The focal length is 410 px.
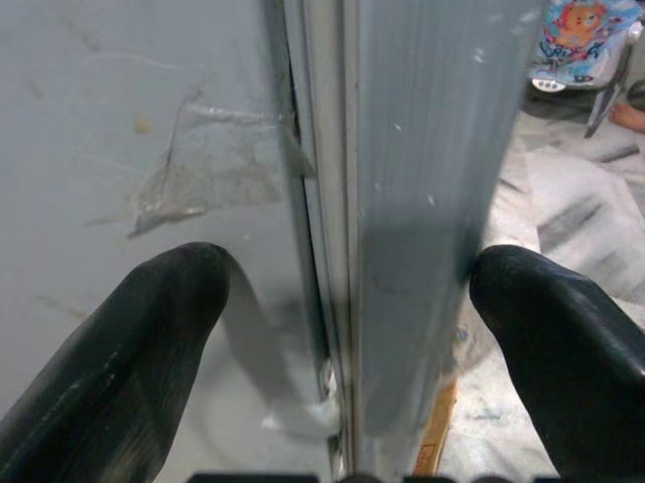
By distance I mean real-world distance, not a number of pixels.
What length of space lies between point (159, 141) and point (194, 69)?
1.8 cm

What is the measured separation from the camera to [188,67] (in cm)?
7.5

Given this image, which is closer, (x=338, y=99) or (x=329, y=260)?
(x=338, y=99)

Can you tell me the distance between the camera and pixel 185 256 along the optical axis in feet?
0.284

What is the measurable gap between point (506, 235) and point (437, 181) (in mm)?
1179

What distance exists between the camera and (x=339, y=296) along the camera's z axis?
0.366 ft

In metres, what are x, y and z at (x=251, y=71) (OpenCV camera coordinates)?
(-0.013, -0.030, 0.073)

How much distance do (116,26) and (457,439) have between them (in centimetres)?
86.9

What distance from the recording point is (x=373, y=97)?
0.069m

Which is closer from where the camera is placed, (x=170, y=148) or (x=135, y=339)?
(x=135, y=339)

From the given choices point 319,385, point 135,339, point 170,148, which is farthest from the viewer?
point 319,385

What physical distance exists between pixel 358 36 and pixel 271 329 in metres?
0.085

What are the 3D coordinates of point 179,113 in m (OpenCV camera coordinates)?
(-0.028, -0.025, 0.081)

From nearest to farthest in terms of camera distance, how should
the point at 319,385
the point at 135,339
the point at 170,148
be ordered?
the point at 135,339
the point at 170,148
the point at 319,385

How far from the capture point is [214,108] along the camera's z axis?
0.259 feet

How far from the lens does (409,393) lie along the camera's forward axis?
0.457 feet

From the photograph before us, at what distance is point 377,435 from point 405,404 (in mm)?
29

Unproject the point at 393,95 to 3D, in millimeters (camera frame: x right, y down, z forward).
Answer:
(12, -25, 69)

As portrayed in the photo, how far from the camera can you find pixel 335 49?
0.221 feet

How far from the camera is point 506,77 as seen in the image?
70mm

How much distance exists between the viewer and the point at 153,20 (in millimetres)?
70

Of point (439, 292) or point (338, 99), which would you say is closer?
point (338, 99)

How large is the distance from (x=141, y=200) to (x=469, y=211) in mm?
74
